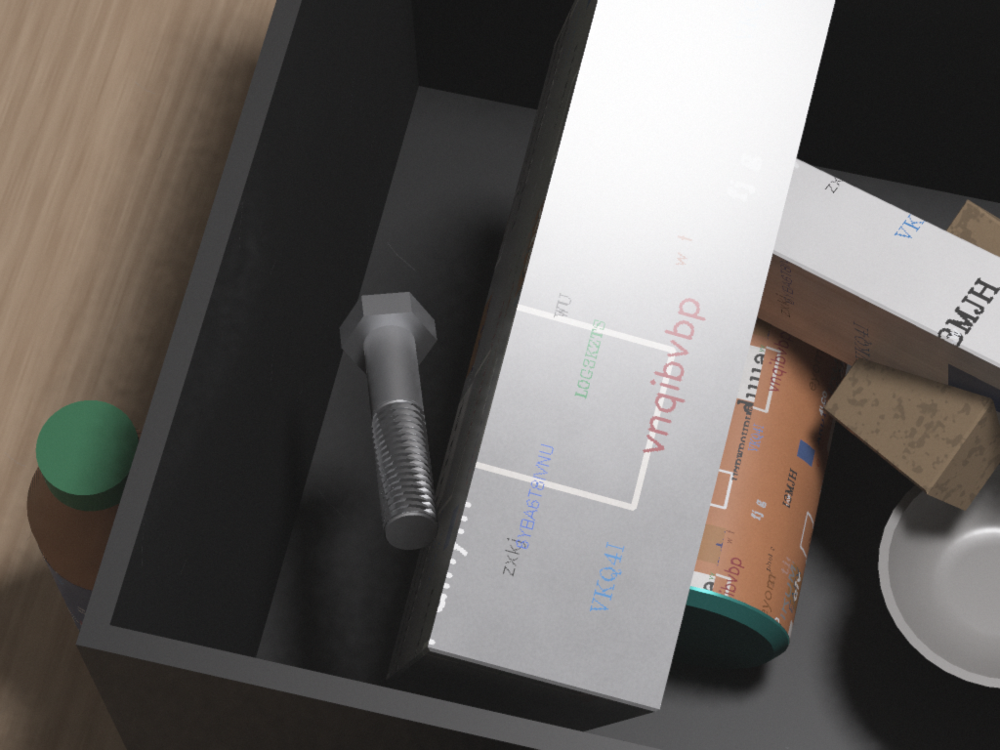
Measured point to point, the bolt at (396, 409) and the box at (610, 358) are 11 cm apart.
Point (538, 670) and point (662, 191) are 13 cm apart.
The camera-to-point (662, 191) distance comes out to 74 cm.
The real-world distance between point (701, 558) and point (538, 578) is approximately 18 cm.
